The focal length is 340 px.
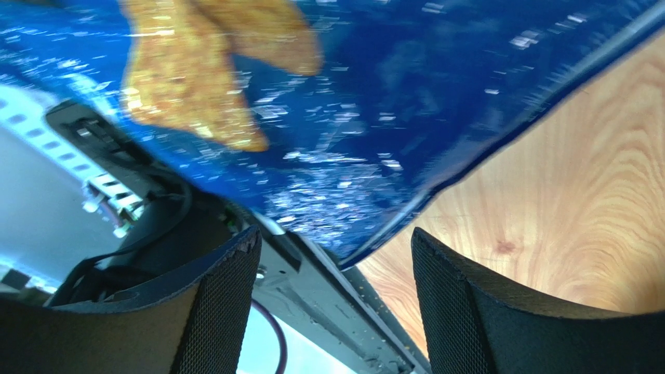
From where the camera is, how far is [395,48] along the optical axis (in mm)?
88

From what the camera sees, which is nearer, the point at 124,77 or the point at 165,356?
the point at 165,356

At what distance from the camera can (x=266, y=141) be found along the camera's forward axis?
0.375ft

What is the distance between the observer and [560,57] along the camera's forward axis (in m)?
0.09

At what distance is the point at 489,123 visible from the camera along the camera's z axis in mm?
108

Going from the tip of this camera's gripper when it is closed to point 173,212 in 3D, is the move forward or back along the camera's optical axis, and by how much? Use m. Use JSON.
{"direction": "forward", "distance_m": 0.061}

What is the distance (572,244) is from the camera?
0.677 ft

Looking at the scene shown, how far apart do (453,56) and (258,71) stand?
0.06 m

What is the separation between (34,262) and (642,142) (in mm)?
635

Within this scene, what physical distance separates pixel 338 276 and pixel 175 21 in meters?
0.26

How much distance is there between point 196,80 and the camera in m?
0.11

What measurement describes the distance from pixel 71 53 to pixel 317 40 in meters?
0.10

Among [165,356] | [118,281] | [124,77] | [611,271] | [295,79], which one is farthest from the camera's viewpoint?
[611,271]

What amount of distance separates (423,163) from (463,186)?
2.97 inches

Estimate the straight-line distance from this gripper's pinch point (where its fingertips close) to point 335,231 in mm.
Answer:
4

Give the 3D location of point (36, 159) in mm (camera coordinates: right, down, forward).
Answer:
(-218, -23, 242)

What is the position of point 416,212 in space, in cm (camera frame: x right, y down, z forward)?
(3.5, 1.0, 14.8)

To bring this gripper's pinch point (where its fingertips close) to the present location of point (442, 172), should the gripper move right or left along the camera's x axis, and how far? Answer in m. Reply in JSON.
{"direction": "right", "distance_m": 0.040}

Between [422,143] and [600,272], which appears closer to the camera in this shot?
[422,143]

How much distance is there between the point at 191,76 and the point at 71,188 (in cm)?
23.1

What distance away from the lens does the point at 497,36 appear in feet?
0.29

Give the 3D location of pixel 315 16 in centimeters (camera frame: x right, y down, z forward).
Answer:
(-0.5, -4.3, 8.3)

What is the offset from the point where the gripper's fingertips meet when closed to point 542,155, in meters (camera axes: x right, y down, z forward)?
(0.097, -0.036, 0.008)

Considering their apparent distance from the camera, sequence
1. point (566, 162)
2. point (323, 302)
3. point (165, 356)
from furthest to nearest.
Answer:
point (323, 302) → point (566, 162) → point (165, 356)

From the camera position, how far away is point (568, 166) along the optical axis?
0.525ft

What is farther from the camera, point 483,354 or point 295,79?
point 295,79

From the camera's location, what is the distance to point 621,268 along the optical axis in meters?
0.22
